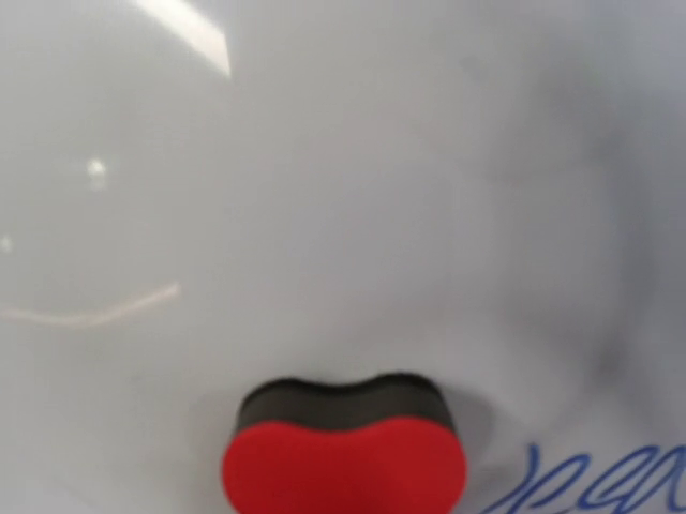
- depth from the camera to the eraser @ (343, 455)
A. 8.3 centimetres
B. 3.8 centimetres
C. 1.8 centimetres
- A
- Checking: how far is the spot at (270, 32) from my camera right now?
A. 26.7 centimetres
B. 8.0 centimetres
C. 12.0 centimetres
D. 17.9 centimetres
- B
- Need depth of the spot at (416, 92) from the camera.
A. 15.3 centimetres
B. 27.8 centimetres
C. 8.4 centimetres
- C
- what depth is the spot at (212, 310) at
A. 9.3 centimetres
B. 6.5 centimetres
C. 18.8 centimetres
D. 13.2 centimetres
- A
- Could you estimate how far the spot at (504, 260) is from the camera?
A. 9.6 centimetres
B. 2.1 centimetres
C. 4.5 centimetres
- A
